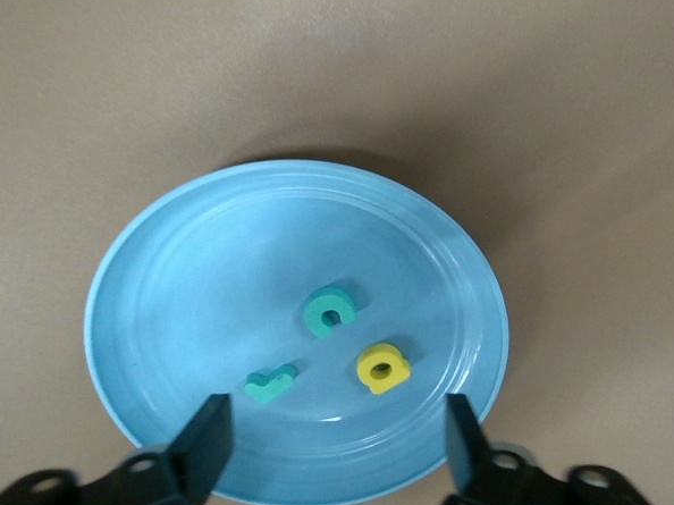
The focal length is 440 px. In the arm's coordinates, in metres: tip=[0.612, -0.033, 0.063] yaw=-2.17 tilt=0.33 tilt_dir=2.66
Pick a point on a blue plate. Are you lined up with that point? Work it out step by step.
Blue plate: pixel (183, 261)
Where the gripper would land: (340, 322)
Gap right in the image ≈ -0.072 m
Gap up in the image ≈ 0.033 m
Image right, in the arm's axes = (cos(yaw), sin(yaw)) = (cos(-2.17), sin(-2.17)) = (-0.564, -0.826)
Image up, in the arm's axes = (-sin(yaw), cos(yaw)) = (0.826, -0.564)
Move = gap right × image right + gap up × image up = -0.072 × (-0.564, -0.826) + 0.033 × (0.826, -0.564) = (0.068, 0.041) m
Goal = tip + move = (0.612, -0.033) + (0.068, 0.041) = (0.680, 0.008) m
Length of the move = √(0.068² + 0.041²) = 0.079 m
Lined up (within 0.02 m)? 0.079 ≥ 0.02, so no
